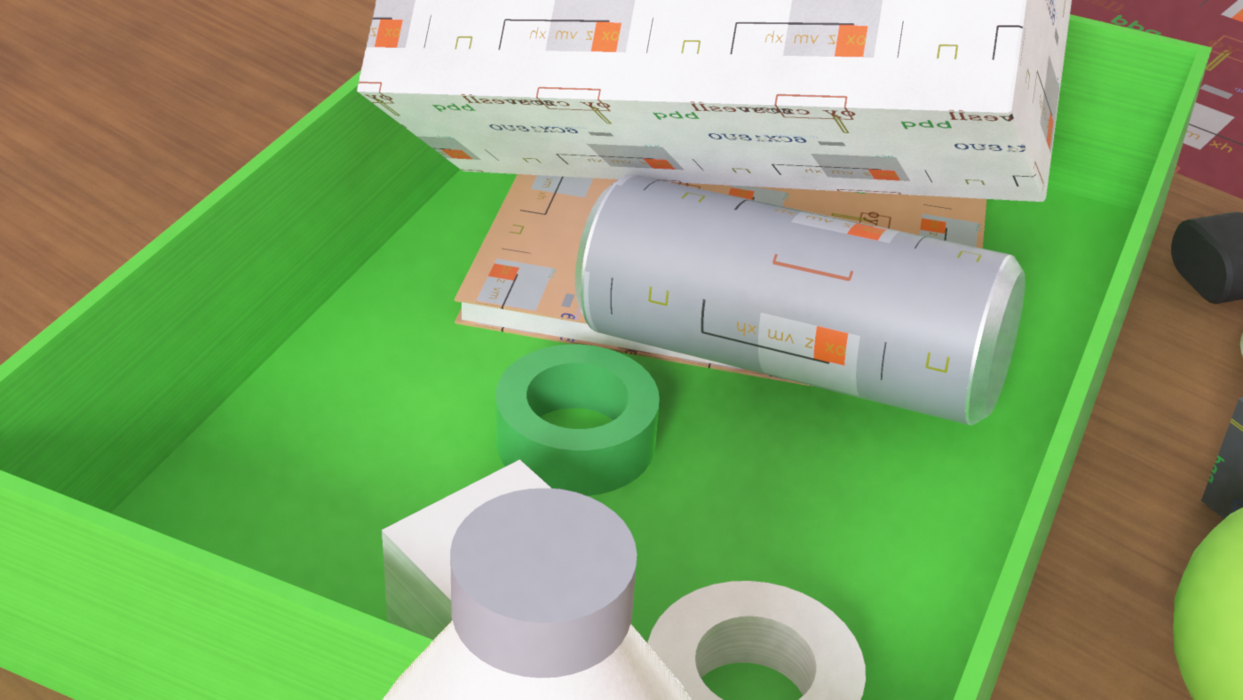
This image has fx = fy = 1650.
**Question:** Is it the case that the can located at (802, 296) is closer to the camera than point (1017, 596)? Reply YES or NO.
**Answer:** NO

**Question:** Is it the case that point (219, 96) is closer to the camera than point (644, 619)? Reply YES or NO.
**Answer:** NO

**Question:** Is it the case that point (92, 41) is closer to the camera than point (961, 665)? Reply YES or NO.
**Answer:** NO

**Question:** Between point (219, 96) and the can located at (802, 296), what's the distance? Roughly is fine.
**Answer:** 12 inches

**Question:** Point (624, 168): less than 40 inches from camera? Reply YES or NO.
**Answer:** YES

